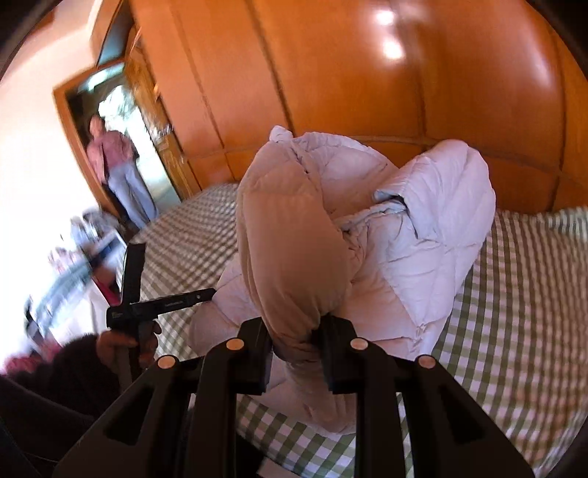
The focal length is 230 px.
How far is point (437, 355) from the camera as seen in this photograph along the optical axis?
20.6 cm

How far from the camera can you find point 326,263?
96mm

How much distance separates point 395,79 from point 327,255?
1.546 ft

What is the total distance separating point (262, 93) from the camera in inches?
21.53

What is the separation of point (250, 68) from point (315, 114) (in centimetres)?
24.7

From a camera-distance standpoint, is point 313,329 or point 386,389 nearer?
point 386,389

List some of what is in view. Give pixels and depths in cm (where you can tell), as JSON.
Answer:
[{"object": "jacket", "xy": [294, 264], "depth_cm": 9.4}, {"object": "doorway", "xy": [150, 167]}, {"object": "bedspread", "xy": [514, 294]}]

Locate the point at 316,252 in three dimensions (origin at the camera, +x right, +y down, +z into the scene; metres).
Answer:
(0.010, 0.003, 0.097)

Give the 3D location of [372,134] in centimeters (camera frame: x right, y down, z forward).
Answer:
(19.1, -26.0, 47.2)

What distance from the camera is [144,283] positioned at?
509mm

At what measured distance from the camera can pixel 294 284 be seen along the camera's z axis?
9.3cm

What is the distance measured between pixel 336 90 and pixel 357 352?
21.59 inches

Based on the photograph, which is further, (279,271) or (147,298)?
(147,298)

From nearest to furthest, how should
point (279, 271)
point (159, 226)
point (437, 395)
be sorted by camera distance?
point (437, 395) < point (279, 271) < point (159, 226)

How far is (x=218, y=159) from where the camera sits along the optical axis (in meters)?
0.891

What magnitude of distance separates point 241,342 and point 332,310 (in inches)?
1.68

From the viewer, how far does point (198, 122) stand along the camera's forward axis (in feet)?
2.575

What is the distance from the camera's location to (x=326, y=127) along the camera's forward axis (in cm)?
53.0
